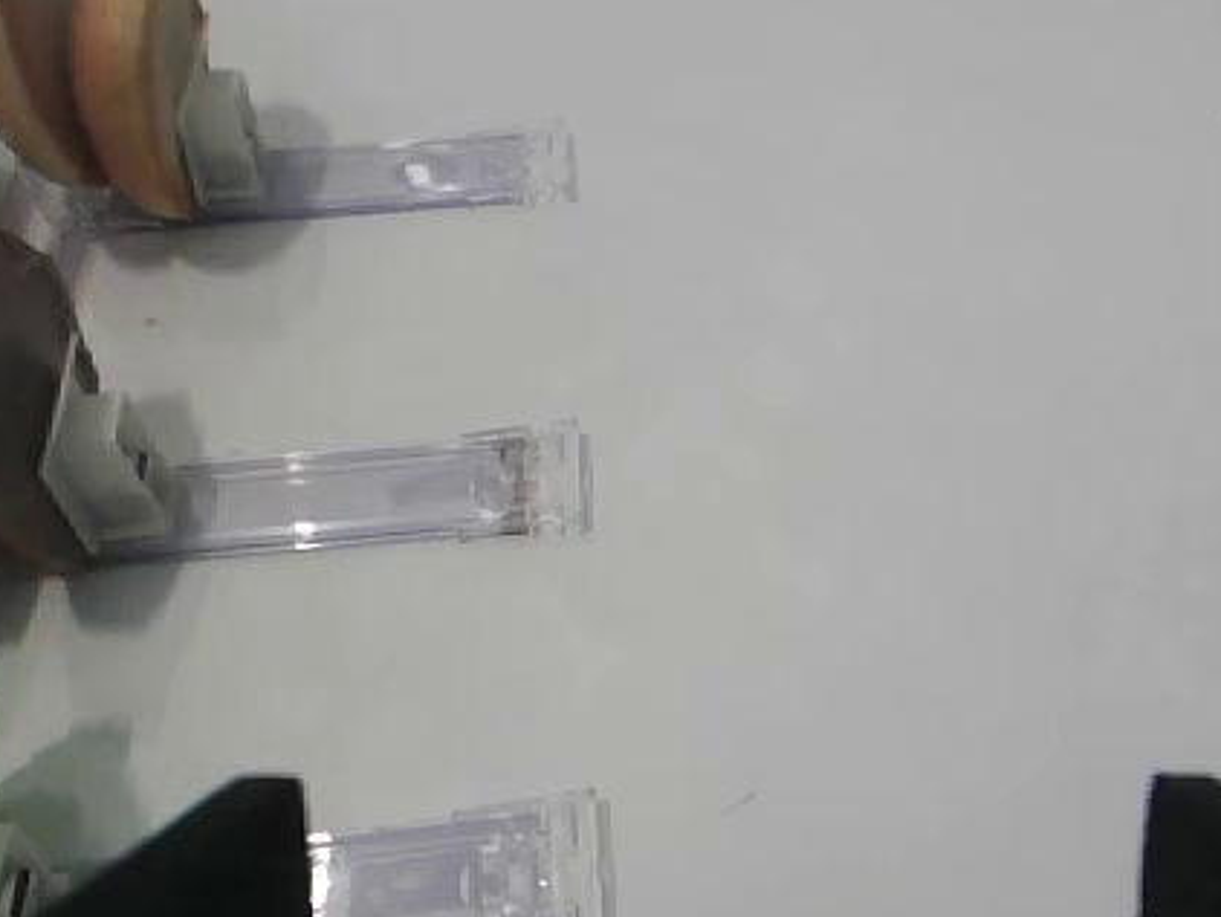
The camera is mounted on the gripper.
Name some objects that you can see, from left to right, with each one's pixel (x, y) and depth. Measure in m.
- clear plastic rail: [522, 481]; 0.419 m
- clear plastic rail: [533, 166]; 0.506 m

